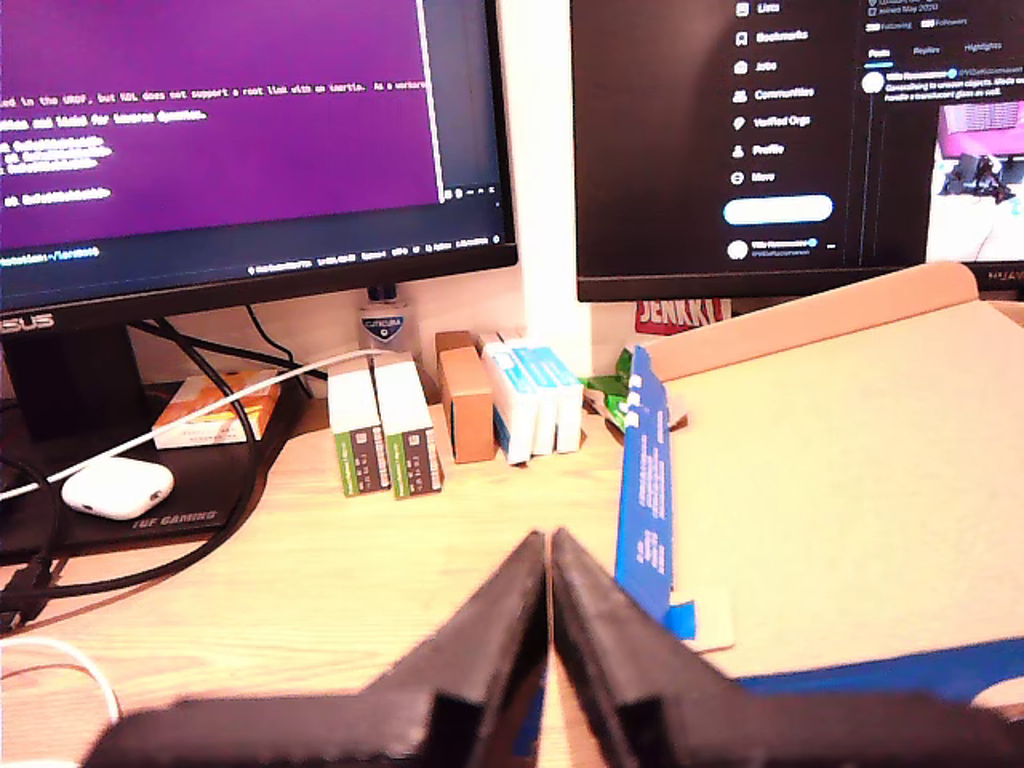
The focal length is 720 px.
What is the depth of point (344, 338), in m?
0.615
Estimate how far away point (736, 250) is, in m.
0.477
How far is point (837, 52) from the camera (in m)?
0.438
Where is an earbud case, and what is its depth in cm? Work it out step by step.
Position in the image: (114, 485)
Endpoints: (68, 479), (166, 497)
Size in the image = √((166 − 68)² + (497 − 479)²) = 100 px
True size ≈ 6.1 cm
Depth = focal length × true size / size in the image = 720 × 6.1 / 100 = 43.9 cm
